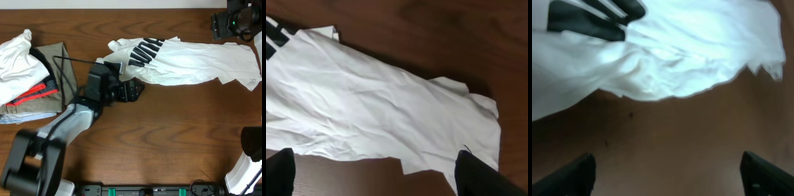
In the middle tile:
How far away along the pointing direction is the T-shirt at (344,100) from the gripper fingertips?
approximately 23.9 centimeters
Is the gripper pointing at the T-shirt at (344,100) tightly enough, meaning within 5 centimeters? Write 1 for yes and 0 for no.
0
